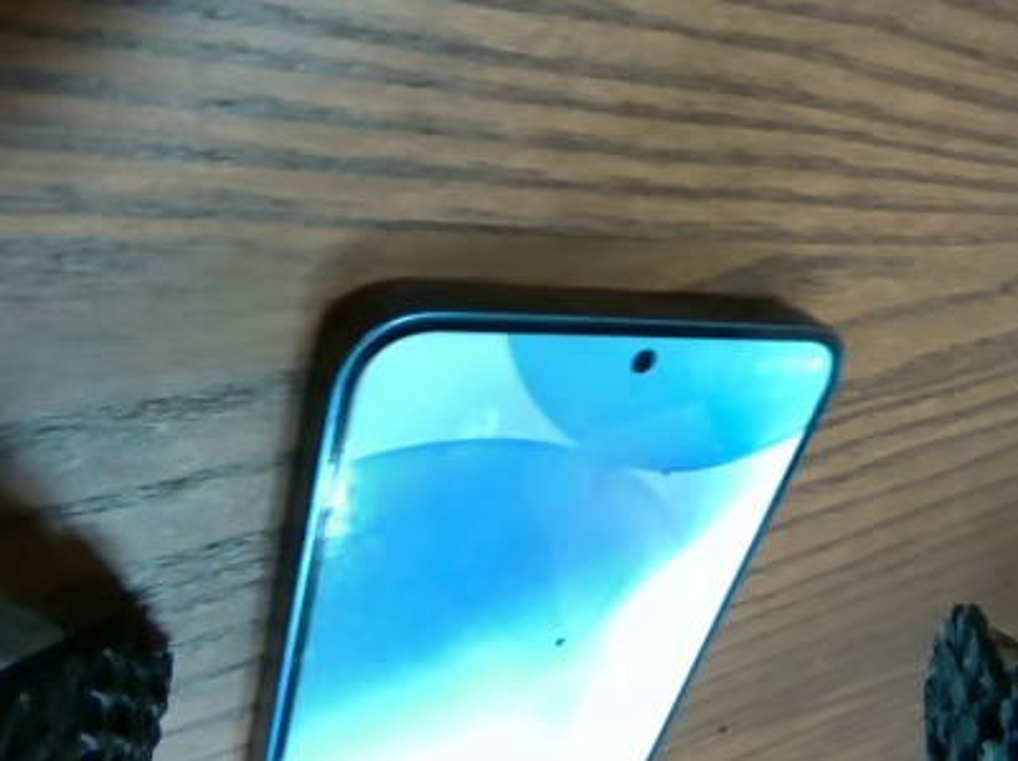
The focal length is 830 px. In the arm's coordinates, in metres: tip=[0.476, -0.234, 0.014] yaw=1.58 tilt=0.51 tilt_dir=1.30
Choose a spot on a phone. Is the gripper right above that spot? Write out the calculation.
Phone: pixel (557, 432)
Spot straight below the gripper: (484, 568)
Error right in the image ≈ 0.010 m
Error up in the image ≈ 0.019 m
Image right, in the arm's axes = (cos(yaw), sin(yaw)) = (cos(1.58), sin(1.58)) = (-0.009, 1.000)
Image up, in the arm's axes = (-sin(yaw), cos(yaw)) = (-1.000, -0.009)
Move = error right × image right + error up × image up = 0.010 × (-0.009, 1.000) + 0.019 × (-1.000, -0.009) = (-0.019, 0.010) m
New position = tip + move = (0.476, -0.234) + (-0.019, 0.010) = (0.457, -0.224) m
Distance to move = √((-0.019)² + 0.010²) = 0.021 m
Lined up (within 0.02 m)? 0.021 ≥ 0.02, so no
